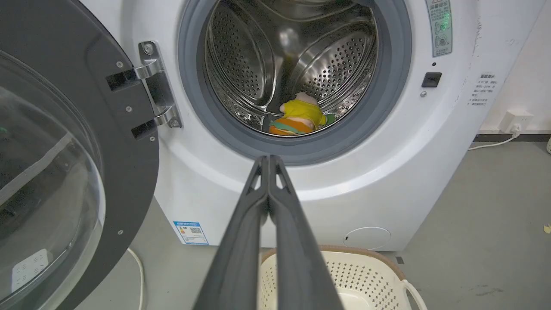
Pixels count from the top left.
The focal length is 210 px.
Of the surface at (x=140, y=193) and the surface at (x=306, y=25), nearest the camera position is the surface at (x=140, y=193).
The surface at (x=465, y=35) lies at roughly 25.5cm from the camera.
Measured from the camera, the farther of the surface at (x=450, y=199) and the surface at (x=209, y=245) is the surface at (x=450, y=199).
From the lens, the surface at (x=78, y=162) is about 25.1cm away.
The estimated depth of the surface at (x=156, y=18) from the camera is 28.1cm.
